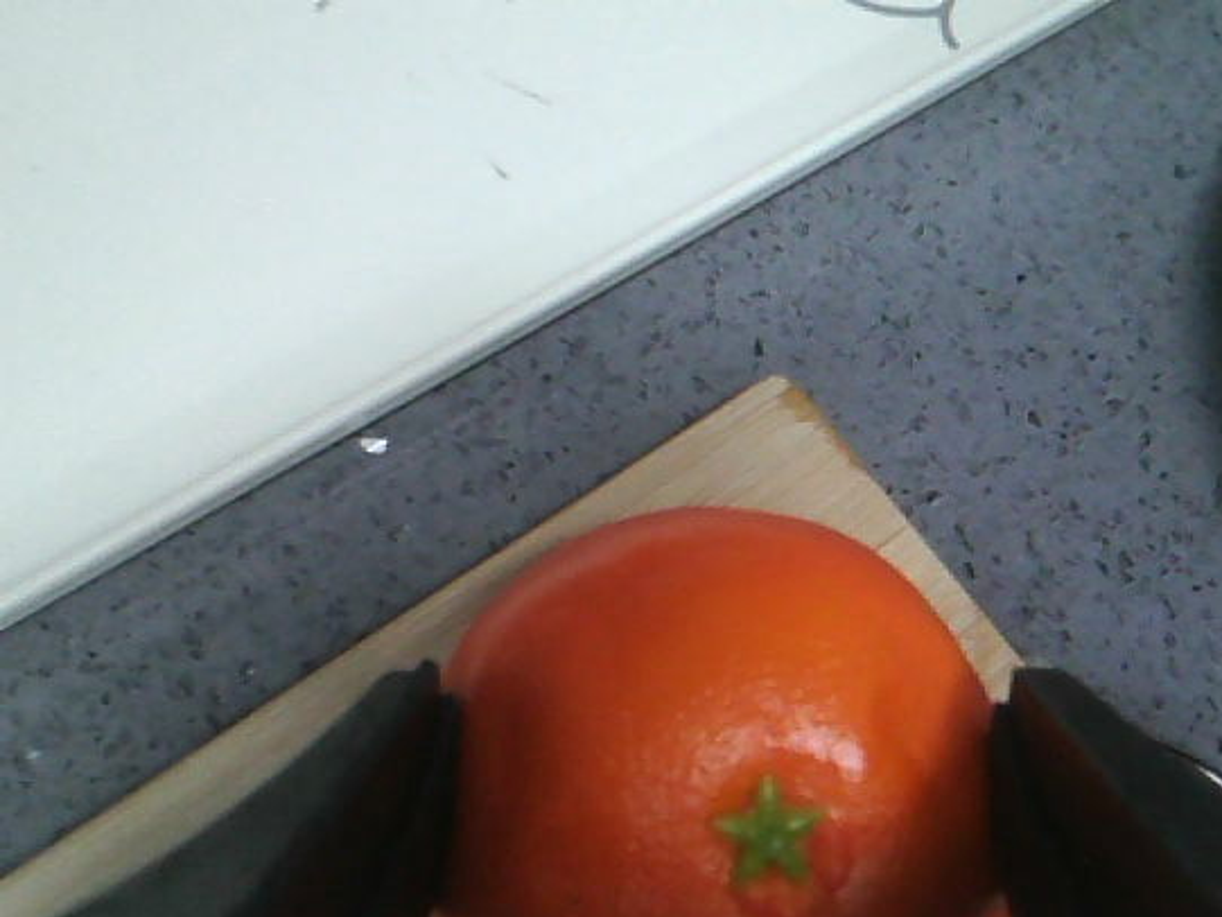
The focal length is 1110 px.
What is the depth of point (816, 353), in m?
0.204
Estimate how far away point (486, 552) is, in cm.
18.3
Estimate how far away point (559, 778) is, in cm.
10.6
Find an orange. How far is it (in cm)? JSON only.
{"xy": [723, 791], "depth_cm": 10.2}
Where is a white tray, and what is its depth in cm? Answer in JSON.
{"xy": [297, 204], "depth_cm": 19.7}
